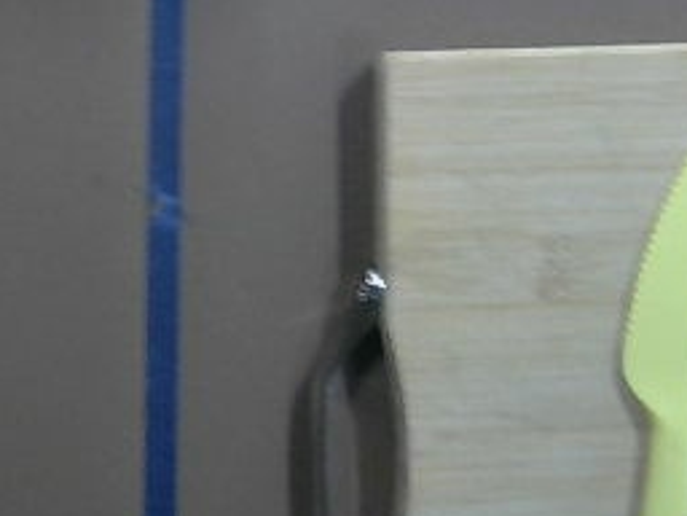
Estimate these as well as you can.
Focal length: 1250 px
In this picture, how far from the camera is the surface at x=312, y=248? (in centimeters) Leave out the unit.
35.9

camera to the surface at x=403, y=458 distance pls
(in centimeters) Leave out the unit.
36.0

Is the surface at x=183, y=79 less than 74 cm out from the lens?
yes

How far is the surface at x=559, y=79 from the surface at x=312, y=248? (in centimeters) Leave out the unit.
8.4

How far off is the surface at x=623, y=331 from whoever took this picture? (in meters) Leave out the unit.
0.358

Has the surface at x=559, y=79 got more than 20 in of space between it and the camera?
no

